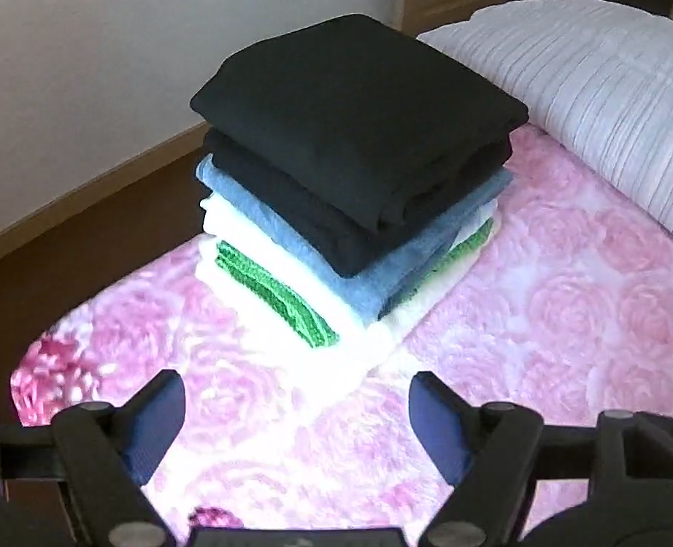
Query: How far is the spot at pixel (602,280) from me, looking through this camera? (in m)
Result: 0.703
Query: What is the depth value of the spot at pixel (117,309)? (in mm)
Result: 601
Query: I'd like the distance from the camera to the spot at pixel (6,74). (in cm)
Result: 107.7
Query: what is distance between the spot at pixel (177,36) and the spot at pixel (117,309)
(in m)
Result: 1.071
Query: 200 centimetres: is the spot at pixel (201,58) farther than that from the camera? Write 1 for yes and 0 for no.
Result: 0
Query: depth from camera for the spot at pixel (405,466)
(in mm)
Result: 520
